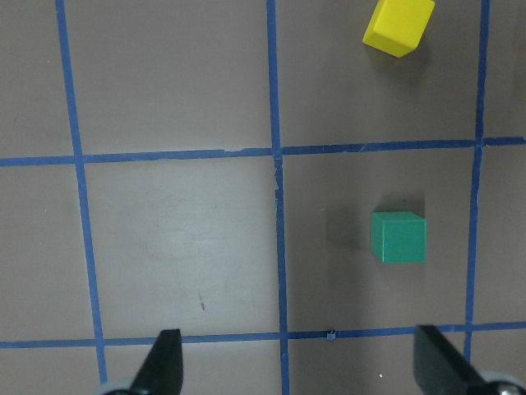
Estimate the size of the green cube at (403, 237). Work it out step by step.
True size ≈ 6.3 cm
Edge pixels: (371, 237), (426, 237)
Apparent size = 426 - 371 = 55 px
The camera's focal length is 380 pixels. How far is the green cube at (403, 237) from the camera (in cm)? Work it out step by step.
Depth = focal length · true size / apparent size = 380 · 6.3 / 55 = 43.5 cm
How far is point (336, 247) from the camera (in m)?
0.478
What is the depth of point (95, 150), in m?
0.457
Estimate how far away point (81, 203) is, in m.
0.467
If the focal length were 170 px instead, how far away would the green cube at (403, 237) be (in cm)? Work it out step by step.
Depth = focal length · true size / apparent size = 170 · 6.3 / 55 = 19.5 cm
